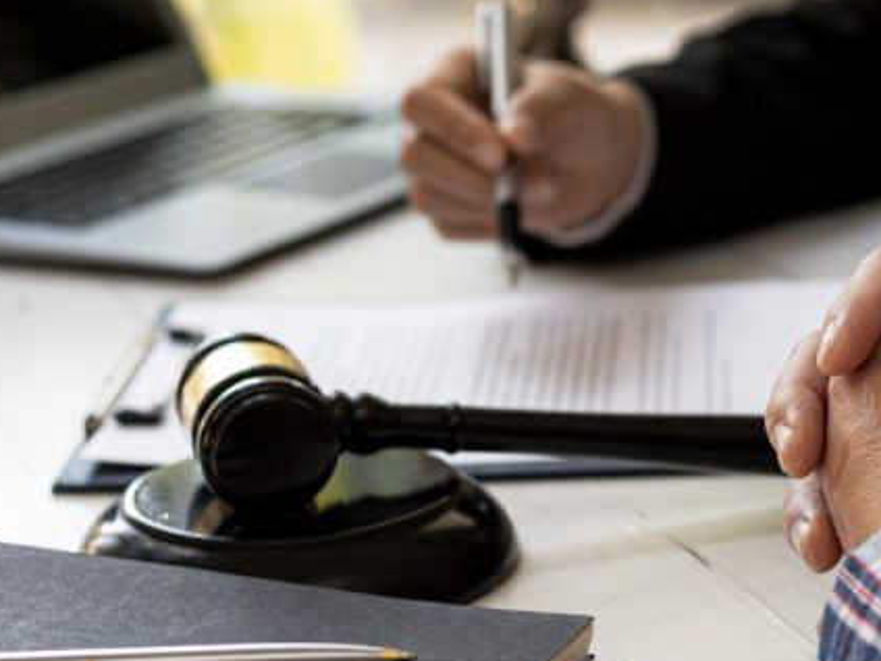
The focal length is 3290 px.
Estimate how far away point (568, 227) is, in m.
1.338
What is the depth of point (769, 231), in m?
1.416
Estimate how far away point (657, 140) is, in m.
1.364
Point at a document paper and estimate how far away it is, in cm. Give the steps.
Position in the image: (491, 356)
Endpoints: (119, 387), (815, 323)
Apparent size = √((815 - 119)² + (387 - 323)²) = 699 px
Physical size ≈ 25.2 cm
Depth = focal length × physical size / apparent size = 3290 × 25.2 / 699 = 118.6 cm
